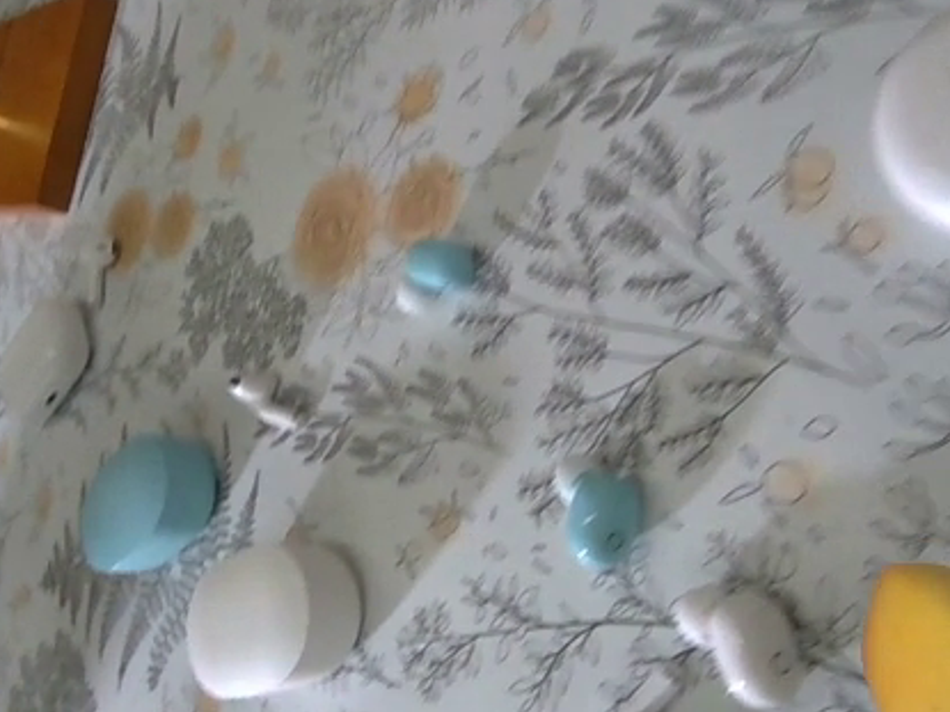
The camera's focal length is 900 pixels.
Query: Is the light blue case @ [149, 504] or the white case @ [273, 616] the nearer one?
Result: The white case, I think.
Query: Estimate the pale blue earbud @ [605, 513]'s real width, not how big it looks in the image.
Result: Maybe 19 mm.
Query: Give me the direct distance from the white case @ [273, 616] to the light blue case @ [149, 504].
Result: Approximately 73 mm.
